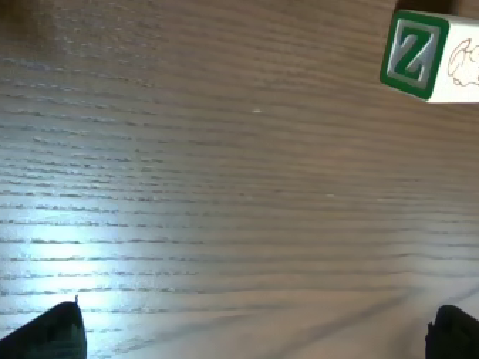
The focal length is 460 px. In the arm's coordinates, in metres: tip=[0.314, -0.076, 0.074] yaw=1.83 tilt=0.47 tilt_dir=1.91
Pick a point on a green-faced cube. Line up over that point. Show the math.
Green-faced cube: pixel (442, 53)
Where the gripper would land: (146, 172)
Offset right in the picture ≈ 0.101 m
Offset up in the picture ≈ 0.041 m
Picture right, in the arm's axes = (cos(yaw), sin(yaw)) = (cos(1.83), sin(1.83)) = (-0.256, 0.967)
Picture up, in the arm's axes = (-sin(yaw), cos(yaw)) = (-0.967, -0.256)
Move = offset right × picture right + offset up × picture up = 0.101 × (-0.256, 0.967) + 0.041 × (-0.967, -0.256) = (-0.066, 0.087) m
Target = tip + move = (0.314, -0.076) + (-0.066, 0.087) = (0.248, 0.011) m
Distance to move = √((-0.066)² + 0.087²) = 0.109 m
Lined up to begin with (within 0.02 m)? 0.109 ≥ 0.02, so no
